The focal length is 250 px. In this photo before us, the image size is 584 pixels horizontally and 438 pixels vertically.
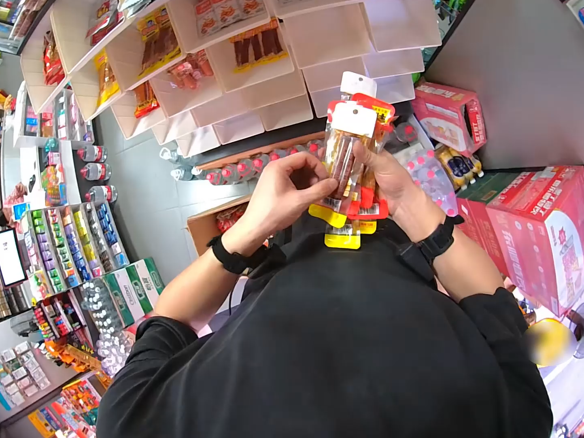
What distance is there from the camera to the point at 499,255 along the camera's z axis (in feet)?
2.609

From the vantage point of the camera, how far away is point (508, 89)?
24.31 inches

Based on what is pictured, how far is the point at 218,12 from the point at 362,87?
0.448 meters

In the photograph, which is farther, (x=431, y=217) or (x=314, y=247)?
(x=314, y=247)

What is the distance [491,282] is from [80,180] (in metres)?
2.401

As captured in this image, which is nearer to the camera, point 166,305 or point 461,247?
point 461,247

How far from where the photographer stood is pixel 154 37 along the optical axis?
1.638ft

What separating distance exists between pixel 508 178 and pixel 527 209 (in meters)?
0.399

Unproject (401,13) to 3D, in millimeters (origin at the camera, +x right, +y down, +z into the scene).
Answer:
(377, -688, 561)

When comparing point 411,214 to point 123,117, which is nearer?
point 411,214

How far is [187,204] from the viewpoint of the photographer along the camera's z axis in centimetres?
155.6

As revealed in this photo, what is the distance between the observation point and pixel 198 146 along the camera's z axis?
1.089 m

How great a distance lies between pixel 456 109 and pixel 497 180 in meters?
0.381

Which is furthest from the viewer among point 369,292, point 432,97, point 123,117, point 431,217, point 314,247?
point 432,97

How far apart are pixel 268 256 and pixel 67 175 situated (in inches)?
71.41

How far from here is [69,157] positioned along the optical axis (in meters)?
1.251

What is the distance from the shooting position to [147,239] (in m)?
1.653

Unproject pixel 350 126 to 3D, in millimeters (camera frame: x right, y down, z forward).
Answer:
(83, -129, 324)

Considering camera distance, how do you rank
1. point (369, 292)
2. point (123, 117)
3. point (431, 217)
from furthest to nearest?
point (123, 117) > point (431, 217) > point (369, 292)

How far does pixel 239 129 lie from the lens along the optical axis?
99.8cm

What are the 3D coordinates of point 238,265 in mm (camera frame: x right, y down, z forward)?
(-76, 66, 342)

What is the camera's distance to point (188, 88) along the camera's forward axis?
686 mm

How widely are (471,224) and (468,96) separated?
1.866ft
